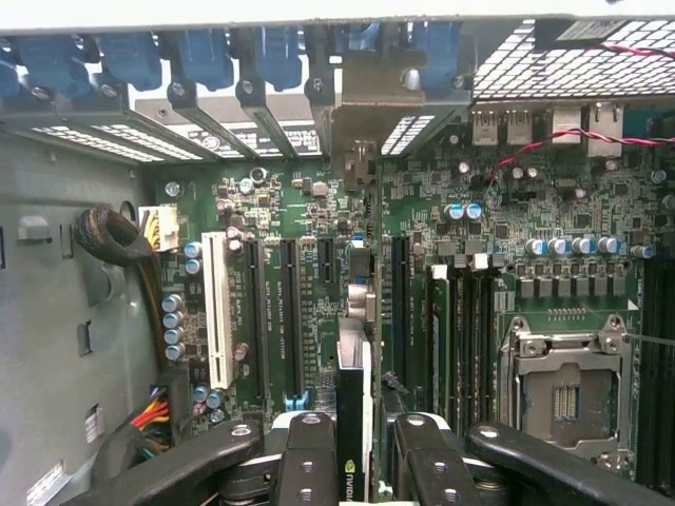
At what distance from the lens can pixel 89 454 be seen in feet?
0.585

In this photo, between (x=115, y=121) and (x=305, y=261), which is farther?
(x=305, y=261)

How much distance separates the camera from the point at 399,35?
111 mm

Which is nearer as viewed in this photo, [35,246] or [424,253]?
[35,246]

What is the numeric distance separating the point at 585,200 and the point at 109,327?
259 mm

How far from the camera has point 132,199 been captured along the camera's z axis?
0.726 ft

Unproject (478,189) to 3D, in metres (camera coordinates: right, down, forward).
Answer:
(0.079, -0.038, 0.230)

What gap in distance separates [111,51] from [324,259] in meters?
0.144

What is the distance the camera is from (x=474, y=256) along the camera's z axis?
21.8 centimetres

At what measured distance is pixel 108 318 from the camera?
0.196m

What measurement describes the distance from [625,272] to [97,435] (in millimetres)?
286

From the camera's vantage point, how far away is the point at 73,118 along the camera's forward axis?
12.6 centimetres

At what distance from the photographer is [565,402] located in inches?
9.39

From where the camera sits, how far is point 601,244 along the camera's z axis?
0.752ft

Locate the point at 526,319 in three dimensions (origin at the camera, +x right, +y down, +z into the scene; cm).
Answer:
(10.9, 3.6, 23.6)

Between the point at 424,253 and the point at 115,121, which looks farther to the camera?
the point at 424,253

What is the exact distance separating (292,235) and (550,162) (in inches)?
5.81
